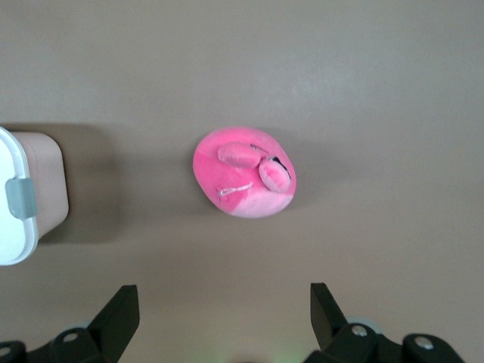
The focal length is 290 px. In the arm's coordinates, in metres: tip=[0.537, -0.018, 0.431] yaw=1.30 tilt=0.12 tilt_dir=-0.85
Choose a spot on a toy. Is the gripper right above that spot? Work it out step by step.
Toy: at (243, 172)
Where the gripper would land: (247, 182)
Gap right in the image ≈ -0.004 m
Gap up in the image ≈ 0.015 m
Image right, in the arm's axes = (cos(yaw), sin(yaw)) = (cos(1.30), sin(1.30)) = (0.267, 0.964)
Image up, in the arm's axes = (-sin(yaw), cos(yaw)) = (-0.964, 0.267)
Move = gap right * image right + gap up * image up = -0.004 * (0.267, 0.964) + 0.015 * (-0.964, 0.267) = (-0.016, 0.000) m
Goal = tip + move = (0.537, -0.018) + (-0.016, 0.000) = (0.521, -0.018) m
Length of the move = sqrt((-0.016)^2 + 0.000^2) = 0.016 m
Lined up (within 0.02 m)? 0.016 < 0.02, so yes
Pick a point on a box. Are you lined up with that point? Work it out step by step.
Box: at (30, 197)
Where the gripper would land: (247, 182)
Gap right in the image ≈ -0.309 m
Gap up in the image ≈ -0.012 m
Image right, in the arm's axes = (cos(yaw), sin(yaw)) = (cos(1.30), sin(1.30)) = (0.267, 0.964)
Image up, in the arm's axes = (-sin(yaw), cos(yaw)) = (-0.964, 0.267)
Move = gap right * image right + gap up * image up = -0.309 * (0.267, 0.964) + (-0.012) * (-0.964, 0.267) = (-0.071, -0.301) m
Goal = tip + move = (0.537, -0.018) + (-0.071, -0.301) = (0.466, -0.319) m
Length of the move = sqrt((-0.071)^2 + (-0.301)^2) = 0.309 m
Lined up (within 0.02 m)? 0.309 >= 0.02, so no
